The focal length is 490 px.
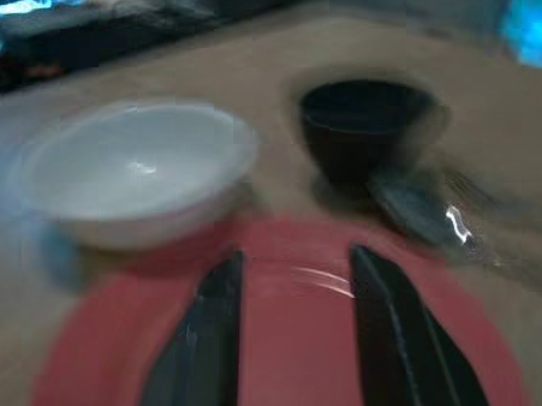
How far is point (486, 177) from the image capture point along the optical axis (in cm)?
36.2

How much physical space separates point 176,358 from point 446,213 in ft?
0.88

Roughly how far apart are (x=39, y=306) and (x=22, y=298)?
0.02m

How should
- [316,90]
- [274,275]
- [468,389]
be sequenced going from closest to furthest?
[468,389] < [274,275] < [316,90]

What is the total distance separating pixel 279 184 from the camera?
37.8 cm

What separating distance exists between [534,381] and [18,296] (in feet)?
0.93

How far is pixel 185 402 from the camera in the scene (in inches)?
2.56

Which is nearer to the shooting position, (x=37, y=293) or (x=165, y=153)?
(x=37, y=293)

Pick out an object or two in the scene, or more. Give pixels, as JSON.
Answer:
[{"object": "plate", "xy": [290, 395]}]

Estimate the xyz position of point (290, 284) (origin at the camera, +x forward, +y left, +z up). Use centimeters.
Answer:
(28.2, -1.1, -4.6)

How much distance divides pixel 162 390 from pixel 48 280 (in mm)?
275

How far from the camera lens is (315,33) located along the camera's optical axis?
75.3 cm

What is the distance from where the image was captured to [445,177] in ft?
1.20

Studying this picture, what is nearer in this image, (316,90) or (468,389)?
(468,389)

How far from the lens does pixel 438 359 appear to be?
2.88 inches

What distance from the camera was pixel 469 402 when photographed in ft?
0.22

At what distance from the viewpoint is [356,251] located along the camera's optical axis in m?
0.10

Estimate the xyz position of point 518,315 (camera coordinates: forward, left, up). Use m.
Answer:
(0.257, -0.126, -0.057)
